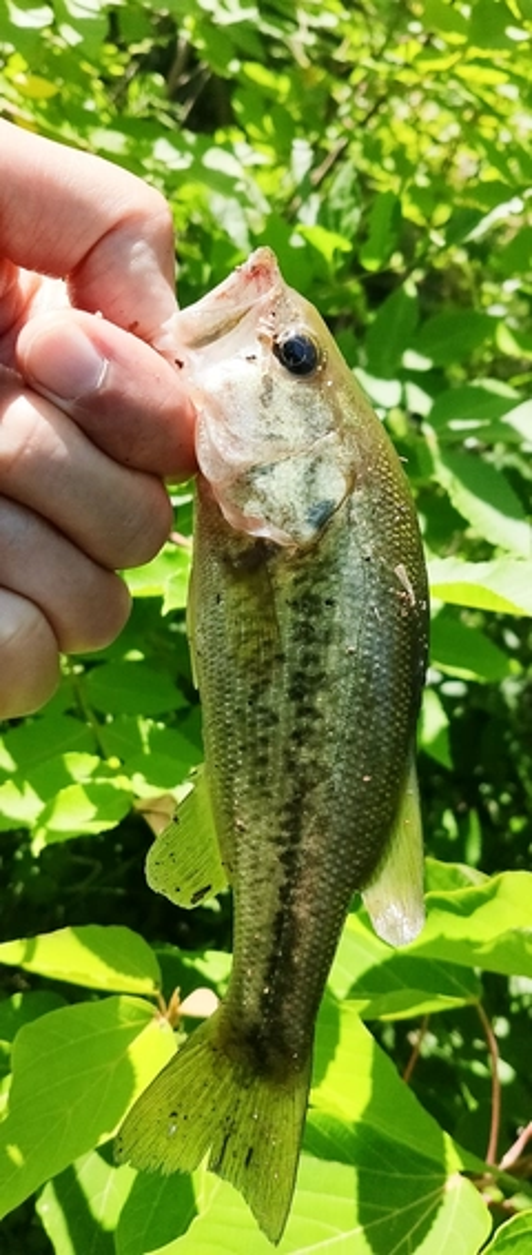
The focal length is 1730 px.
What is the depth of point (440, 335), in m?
0.542
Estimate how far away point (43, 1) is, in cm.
48.0
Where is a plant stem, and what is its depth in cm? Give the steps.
Position in the image: (495, 1085)
Endpoints: (479, 1003), (495, 1162)
Apparent span = sqrt((495 - 479)**2 + (1162 - 1003)**2) = 160 px
Real span ~ 3.8 cm
Distance from the camera = focal length * real span / apparent span = 1730 * 3.8 / 160 = 41.1 cm
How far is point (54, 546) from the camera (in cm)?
37.5
